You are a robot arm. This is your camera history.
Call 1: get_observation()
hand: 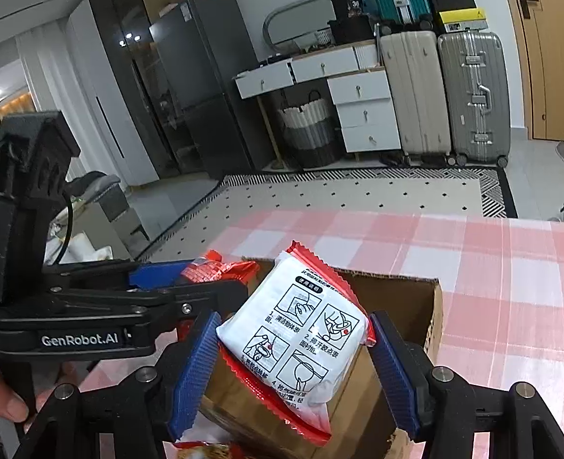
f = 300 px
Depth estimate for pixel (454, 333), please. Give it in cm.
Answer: 27
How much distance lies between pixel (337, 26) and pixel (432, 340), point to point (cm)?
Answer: 183
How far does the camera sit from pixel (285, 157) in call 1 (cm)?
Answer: 220
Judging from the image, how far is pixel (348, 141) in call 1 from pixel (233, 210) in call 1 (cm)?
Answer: 85
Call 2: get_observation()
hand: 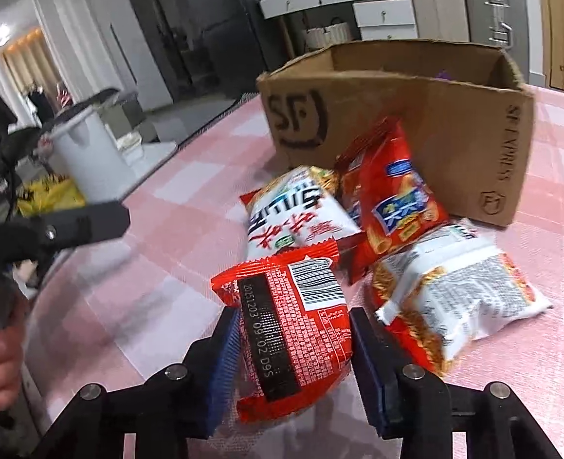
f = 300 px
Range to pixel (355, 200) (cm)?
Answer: 16
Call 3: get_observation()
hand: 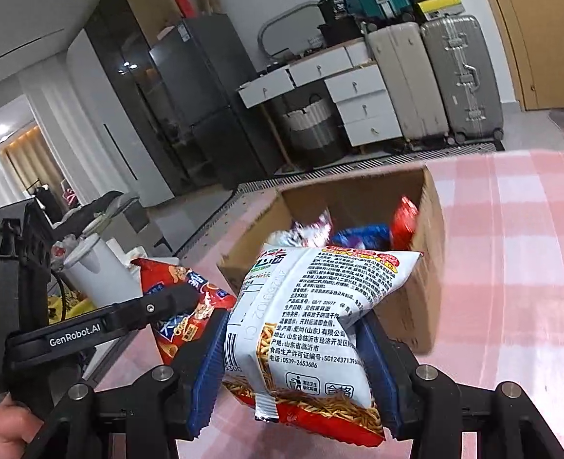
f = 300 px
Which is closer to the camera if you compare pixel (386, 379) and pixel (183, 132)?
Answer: pixel (386, 379)
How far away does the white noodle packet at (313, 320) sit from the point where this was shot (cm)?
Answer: 10
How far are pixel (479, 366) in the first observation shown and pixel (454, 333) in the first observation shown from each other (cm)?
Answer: 5
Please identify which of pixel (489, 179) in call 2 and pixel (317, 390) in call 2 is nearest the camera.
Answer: pixel (317, 390) in call 2
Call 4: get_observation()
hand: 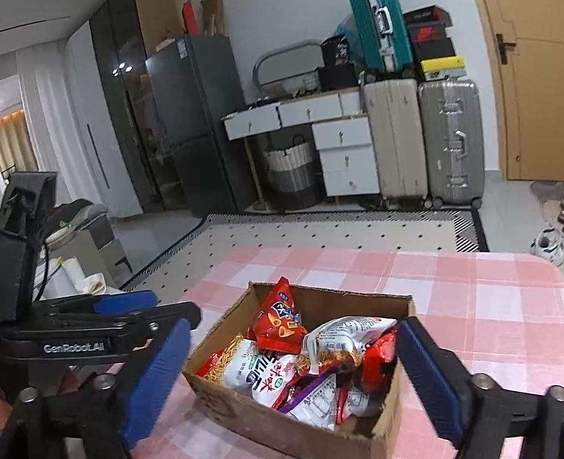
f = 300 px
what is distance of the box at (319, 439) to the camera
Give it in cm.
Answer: 18
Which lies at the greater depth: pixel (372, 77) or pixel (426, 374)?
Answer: pixel (372, 77)
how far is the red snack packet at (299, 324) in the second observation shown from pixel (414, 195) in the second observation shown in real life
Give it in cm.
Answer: 9
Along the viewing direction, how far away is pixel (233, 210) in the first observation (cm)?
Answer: 189
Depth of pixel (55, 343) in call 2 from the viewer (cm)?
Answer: 21
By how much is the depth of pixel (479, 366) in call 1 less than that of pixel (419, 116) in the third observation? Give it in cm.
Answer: 138
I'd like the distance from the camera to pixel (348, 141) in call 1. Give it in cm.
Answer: 182
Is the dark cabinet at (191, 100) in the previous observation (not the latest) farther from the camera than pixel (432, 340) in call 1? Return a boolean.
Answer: true
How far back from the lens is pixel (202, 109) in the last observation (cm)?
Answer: 202
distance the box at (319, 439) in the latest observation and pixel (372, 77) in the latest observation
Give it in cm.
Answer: 184
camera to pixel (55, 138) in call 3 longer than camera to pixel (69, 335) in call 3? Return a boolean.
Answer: true
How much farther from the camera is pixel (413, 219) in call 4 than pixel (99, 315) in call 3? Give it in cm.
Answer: 149
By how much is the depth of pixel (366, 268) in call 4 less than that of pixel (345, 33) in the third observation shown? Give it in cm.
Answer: 102
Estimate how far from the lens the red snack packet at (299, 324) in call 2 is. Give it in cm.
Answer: 11
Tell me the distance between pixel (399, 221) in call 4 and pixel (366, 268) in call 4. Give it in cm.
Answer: 125
